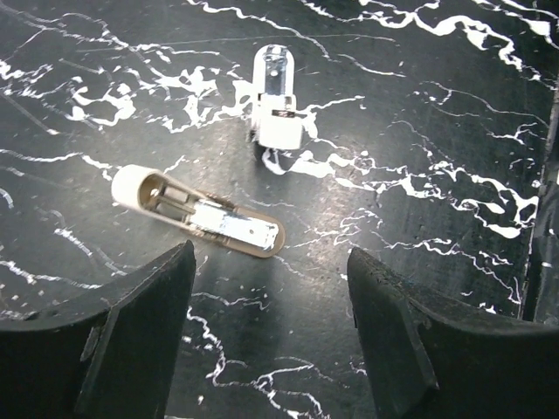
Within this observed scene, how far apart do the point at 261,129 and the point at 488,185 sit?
19.3 cm

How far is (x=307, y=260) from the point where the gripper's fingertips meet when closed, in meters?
0.09

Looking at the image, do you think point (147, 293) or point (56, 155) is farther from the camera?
point (56, 155)

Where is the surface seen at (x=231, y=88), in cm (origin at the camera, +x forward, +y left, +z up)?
(24.2, 2.9, 8.7)

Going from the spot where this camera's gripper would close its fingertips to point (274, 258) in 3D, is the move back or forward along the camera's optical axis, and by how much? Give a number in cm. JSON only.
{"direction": "forward", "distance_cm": 8.3}

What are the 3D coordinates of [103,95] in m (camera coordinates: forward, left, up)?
(0.229, 0.115, 0.078)

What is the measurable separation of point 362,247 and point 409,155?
0.08 metres

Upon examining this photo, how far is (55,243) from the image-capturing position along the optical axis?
0.704ft

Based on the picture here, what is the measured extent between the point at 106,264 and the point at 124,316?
0.15m

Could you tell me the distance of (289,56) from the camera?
0.24 meters

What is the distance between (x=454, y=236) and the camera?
0.826 ft

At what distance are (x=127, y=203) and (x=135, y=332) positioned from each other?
8.6 cm

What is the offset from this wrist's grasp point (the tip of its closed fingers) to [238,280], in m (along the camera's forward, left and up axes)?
(0.078, 0.021, -0.027)

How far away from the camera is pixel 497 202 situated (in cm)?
26.0

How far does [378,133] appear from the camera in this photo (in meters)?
0.25

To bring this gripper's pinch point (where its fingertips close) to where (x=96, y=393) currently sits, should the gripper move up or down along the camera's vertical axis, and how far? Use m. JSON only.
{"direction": "down", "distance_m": 0.018}

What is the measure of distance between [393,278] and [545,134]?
0.26 meters

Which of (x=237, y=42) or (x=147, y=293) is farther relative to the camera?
(x=237, y=42)

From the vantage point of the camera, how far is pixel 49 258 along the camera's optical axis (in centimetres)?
21.3

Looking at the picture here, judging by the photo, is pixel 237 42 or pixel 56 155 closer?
pixel 56 155

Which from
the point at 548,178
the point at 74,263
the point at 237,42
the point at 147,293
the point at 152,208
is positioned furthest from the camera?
the point at 548,178

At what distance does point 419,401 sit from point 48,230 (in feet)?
0.74

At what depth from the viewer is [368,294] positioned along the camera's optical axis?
0.12m

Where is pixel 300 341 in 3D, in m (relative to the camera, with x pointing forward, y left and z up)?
(0.228, -0.019, -0.087)

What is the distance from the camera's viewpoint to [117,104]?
230 mm

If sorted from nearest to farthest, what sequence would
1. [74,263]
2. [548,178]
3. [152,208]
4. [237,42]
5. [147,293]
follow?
[147,293]
[152,208]
[74,263]
[237,42]
[548,178]

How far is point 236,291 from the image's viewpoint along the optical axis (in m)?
0.23
